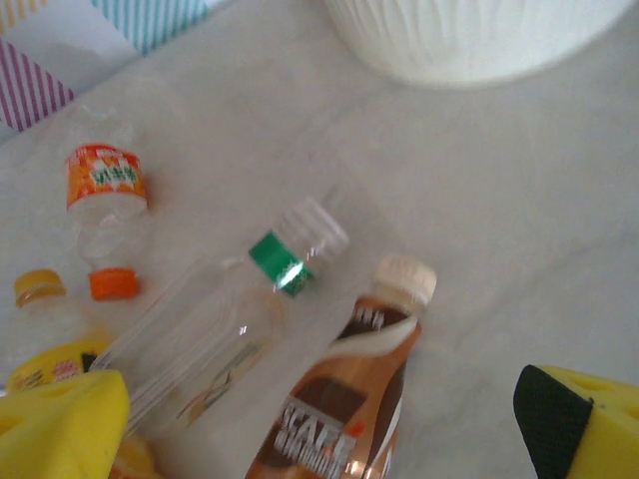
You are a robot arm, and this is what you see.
Question: Going 5.1 centimetres along the direction the fingers point: short of the cream cap located at [406, 278] still?
Answer: yep

Question: Is the cream cap located at [406, 278] sitting left or right of the fingertips?
Answer: right

